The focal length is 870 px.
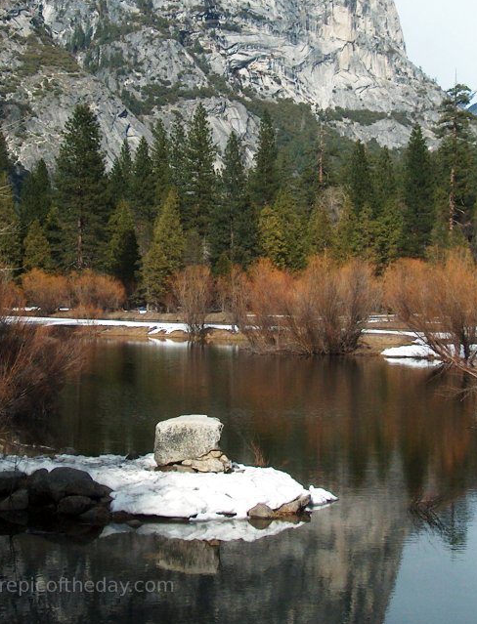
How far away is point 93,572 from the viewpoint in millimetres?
10790

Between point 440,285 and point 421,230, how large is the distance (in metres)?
33.3

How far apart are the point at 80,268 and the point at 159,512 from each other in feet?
168

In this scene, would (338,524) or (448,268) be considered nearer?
(338,524)

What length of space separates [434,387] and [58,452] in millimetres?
16463

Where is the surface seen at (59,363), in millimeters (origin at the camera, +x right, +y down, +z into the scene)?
(-4655, 1339, 22703)

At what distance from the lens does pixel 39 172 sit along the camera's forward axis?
76.0m

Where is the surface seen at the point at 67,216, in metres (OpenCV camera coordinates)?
(-12.67, -7.12, 64.36)

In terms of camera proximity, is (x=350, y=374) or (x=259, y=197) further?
(x=259, y=197)

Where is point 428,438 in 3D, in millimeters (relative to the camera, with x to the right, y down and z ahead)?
(4408, 2934, 20652)

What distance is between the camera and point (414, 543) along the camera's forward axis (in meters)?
12.8

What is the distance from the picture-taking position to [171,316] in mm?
55444

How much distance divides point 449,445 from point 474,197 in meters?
53.1

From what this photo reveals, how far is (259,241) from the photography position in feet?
212

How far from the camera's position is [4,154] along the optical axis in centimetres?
6984

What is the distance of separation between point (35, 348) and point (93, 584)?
12.0 m

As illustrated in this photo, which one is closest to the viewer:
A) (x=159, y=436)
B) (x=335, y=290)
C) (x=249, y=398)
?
(x=159, y=436)

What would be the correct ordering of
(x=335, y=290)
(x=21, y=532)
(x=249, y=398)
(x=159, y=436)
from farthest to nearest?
(x=335, y=290)
(x=249, y=398)
(x=159, y=436)
(x=21, y=532)

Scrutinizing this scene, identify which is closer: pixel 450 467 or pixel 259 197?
pixel 450 467

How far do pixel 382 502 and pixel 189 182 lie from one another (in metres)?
59.2

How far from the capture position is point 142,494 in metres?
13.5

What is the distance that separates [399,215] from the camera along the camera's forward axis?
6608cm

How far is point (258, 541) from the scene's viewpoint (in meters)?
12.4
